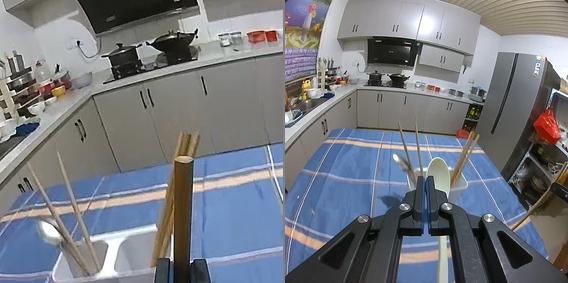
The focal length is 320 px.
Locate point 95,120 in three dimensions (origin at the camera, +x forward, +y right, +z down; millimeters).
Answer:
(2381, -345, -157)

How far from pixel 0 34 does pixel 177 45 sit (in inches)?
55.92

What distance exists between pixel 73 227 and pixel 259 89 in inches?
74.51

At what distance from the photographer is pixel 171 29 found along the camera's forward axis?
263.3 cm

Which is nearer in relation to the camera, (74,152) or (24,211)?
(24,211)

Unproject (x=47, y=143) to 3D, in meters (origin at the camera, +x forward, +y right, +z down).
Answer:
(1.685, -0.512, 0.004)

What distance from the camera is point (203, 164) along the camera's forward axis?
708 mm

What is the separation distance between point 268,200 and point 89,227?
35.0 centimetres

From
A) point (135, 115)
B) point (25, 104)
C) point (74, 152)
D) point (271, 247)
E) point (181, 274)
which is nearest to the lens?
point (181, 274)

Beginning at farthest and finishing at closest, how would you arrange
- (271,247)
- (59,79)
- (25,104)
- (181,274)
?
(59,79) → (25,104) → (271,247) → (181,274)

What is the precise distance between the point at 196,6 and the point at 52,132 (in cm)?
161.9

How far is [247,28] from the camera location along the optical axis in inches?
98.37

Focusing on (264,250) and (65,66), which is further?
(65,66)

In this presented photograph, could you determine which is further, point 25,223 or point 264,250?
point 25,223

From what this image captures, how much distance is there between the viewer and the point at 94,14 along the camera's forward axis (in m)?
2.54

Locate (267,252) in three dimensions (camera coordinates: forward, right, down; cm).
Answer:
(41.0, 17.9, 15.6)

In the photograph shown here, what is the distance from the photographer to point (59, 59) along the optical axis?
291.1 centimetres

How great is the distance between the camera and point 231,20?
2507 mm

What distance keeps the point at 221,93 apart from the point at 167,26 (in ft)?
2.78

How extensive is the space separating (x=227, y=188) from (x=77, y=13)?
2584 mm

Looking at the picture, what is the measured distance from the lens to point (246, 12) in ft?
8.02

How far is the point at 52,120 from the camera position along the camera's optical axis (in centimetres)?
186.5

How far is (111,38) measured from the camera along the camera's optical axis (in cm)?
275.3
